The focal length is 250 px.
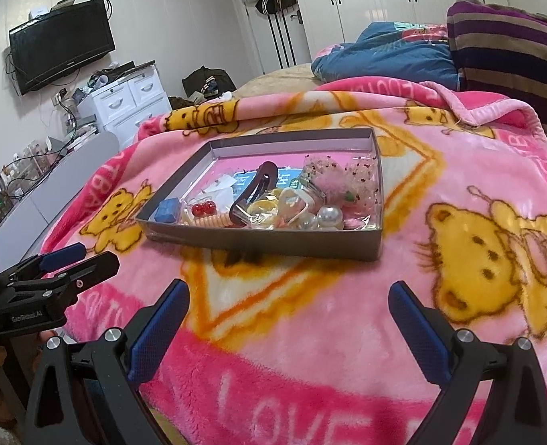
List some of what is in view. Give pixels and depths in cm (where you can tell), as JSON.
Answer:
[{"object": "white pearl beads", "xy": [327, 216], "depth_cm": 22.8}, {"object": "wall-mounted black television", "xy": [62, 45]}]

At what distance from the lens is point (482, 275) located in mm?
157

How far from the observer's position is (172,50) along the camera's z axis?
172.6 centimetres

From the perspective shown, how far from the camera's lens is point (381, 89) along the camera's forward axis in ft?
1.536

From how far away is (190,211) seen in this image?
31.1 centimetres

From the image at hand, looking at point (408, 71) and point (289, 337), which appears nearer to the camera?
point (289, 337)

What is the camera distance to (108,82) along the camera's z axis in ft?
3.561

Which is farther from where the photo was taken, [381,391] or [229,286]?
[229,286]

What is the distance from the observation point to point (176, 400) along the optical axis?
15.8 cm

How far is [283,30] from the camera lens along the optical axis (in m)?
2.473

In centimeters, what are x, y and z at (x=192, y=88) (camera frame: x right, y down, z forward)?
(-77.8, -123.9, 197.9)

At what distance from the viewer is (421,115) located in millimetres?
401

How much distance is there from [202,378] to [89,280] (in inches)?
4.63

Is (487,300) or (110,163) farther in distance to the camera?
(110,163)

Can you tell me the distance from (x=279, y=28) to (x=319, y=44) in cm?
84.5

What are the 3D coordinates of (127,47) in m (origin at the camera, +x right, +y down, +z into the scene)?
(-1.168, -1.330, 1.297)

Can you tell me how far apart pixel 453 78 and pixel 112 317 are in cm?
83.2

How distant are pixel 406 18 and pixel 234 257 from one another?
8.963ft
